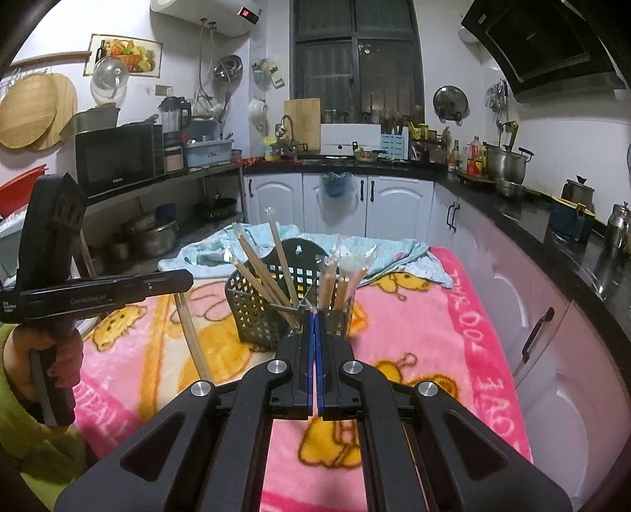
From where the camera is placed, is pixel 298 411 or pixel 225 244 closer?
pixel 298 411

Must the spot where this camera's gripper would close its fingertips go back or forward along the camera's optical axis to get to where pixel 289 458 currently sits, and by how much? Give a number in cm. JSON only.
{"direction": "forward", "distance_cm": 7.1}

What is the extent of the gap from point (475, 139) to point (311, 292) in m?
1.584

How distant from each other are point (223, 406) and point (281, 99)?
2.236 meters

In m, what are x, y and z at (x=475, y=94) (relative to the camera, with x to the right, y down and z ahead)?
(1.288, -1.311, 1.258)

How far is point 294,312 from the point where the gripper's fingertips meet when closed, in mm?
179

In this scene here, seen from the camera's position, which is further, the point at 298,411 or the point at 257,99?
the point at 257,99

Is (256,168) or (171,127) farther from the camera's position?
(256,168)

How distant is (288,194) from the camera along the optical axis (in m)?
1.549

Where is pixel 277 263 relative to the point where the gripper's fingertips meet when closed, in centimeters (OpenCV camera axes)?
(-5.6, -2.9, 24.0)

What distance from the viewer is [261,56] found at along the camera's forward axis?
1518 mm

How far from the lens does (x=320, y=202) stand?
1.517 m

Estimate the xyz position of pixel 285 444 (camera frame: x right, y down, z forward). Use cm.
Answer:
(-3.2, 21.4, 21.6)

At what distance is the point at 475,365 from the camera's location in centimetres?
29.1

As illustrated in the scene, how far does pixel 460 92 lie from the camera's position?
4.176 feet

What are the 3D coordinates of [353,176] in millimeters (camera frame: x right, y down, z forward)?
(241, -497, 1391)

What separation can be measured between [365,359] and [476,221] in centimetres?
64.7

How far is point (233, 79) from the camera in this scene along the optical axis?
146.3 centimetres

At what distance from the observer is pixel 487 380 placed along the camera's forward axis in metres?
0.260

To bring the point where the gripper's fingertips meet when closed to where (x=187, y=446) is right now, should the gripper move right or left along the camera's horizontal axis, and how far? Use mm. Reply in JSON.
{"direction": "left", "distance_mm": 32}

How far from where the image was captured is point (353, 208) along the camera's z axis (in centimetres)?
147.5

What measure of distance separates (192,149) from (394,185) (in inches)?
46.83

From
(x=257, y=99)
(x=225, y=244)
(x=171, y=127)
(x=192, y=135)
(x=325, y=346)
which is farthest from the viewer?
(x=257, y=99)

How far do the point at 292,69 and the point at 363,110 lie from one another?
752 millimetres

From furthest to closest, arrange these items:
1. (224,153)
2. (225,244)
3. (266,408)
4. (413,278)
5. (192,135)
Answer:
(224,153) > (192,135) > (225,244) > (413,278) > (266,408)

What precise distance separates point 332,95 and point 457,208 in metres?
1.590

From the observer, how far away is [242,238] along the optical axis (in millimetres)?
275
